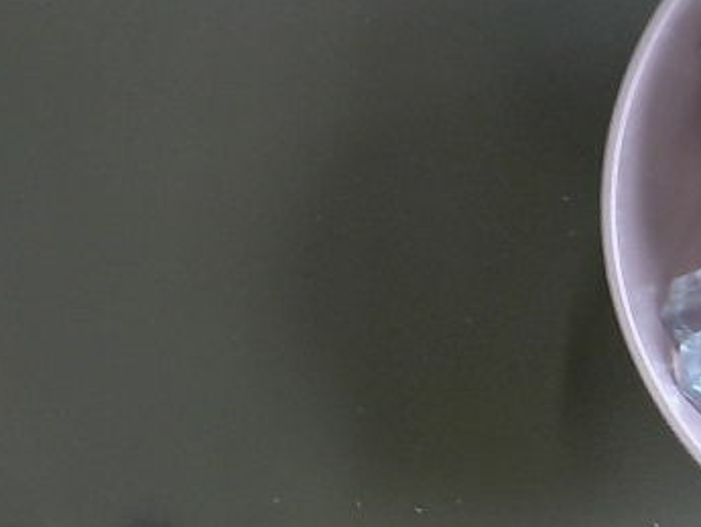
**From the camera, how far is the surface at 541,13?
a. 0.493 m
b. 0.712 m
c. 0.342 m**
c

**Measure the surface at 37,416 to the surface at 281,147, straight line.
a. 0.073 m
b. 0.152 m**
b

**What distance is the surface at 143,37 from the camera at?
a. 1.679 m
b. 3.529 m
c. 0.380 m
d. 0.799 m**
c

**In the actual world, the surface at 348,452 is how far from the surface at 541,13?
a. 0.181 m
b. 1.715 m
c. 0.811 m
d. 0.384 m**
a

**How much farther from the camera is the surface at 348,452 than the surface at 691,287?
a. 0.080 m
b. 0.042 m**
a

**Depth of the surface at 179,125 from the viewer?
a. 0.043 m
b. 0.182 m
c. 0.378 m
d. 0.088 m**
c

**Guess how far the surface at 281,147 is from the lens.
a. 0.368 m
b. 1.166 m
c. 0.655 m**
a

